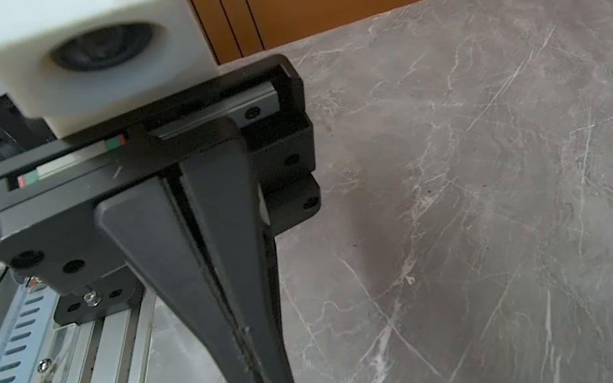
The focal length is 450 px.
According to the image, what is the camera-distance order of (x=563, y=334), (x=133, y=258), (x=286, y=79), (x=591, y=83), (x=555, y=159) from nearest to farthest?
(x=133, y=258) → (x=286, y=79) → (x=563, y=334) → (x=555, y=159) → (x=591, y=83)

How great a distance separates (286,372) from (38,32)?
0.10 metres

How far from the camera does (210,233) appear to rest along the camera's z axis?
5.15 inches

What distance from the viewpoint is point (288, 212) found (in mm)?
190

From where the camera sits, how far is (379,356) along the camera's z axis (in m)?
0.29

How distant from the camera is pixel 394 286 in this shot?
1.051 feet

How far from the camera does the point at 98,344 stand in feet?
1.21

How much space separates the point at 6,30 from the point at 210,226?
0.236 feet

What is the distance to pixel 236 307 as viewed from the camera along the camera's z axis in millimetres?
127

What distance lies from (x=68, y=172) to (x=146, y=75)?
0.06 meters

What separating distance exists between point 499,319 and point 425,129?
0.629 feet

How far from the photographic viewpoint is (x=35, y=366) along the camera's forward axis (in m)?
0.37

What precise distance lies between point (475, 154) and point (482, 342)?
0.535ft

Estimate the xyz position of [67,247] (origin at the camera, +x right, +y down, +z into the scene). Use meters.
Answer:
(-0.071, 0.015, 0.145)

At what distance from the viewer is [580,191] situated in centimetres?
32.3

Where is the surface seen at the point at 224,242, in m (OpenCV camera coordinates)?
(-0.022, 0.013, 0.130)

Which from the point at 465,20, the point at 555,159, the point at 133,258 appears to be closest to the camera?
the point at 133,258

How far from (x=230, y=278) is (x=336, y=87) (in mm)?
405

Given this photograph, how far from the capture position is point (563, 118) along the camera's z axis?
14.81 inches

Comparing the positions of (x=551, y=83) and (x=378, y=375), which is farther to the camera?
(x=551, y=83)

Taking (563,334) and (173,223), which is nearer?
(173,223)

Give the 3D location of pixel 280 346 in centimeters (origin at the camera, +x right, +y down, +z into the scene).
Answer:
(-0.7, 4.0, 12.9)
